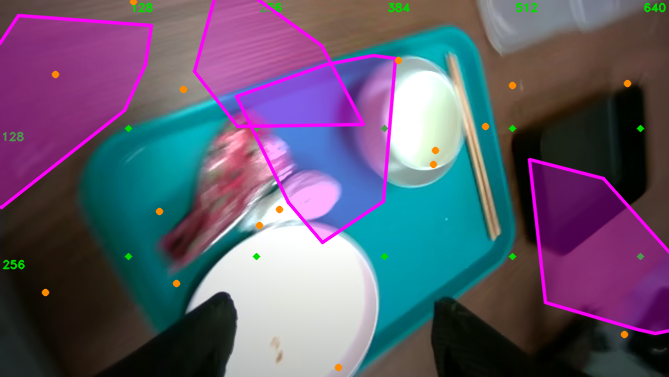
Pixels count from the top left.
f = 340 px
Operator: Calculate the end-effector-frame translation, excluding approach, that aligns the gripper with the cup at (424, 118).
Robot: Right by 7.2 cm, up by 0.3 cm
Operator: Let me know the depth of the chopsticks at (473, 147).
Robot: About 41.8 cm
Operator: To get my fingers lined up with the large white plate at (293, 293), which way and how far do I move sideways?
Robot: Left by 4.0 cm
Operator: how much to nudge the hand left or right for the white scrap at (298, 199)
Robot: Left by 3.0 cm
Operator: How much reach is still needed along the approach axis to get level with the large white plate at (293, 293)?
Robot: About 17.4 cm
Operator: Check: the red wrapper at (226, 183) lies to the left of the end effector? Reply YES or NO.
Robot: YES
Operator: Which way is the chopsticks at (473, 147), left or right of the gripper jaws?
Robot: Right
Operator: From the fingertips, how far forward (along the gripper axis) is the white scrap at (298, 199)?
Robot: About 18.0 cm
